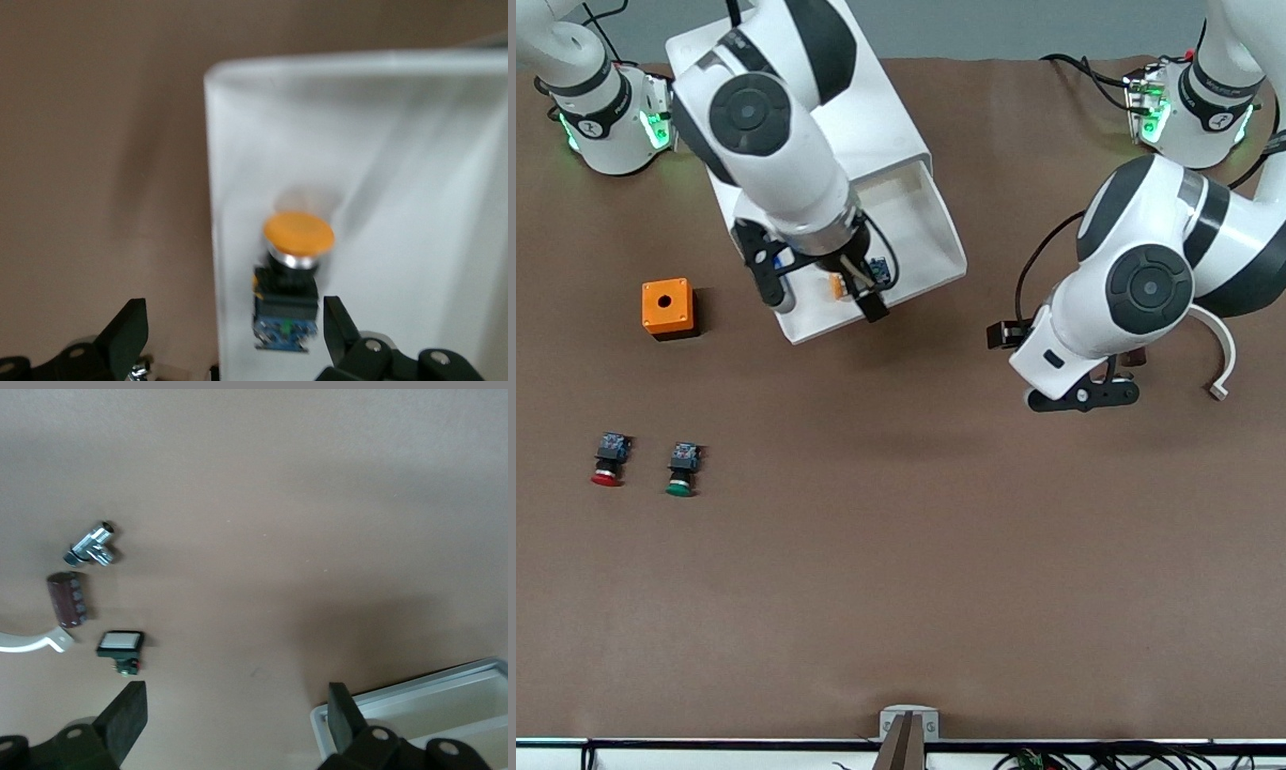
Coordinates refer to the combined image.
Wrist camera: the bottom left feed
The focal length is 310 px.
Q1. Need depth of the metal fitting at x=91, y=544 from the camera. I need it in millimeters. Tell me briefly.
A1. 322 millimeters from the camera.

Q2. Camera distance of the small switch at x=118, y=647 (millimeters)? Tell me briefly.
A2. I'd estimate 369 millimeters.

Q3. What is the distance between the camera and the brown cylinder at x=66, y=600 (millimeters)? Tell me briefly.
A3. Roughly 343 millimeters from the viewpoint.

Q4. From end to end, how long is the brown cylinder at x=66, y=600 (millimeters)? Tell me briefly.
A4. It's about 65 millimeters long.

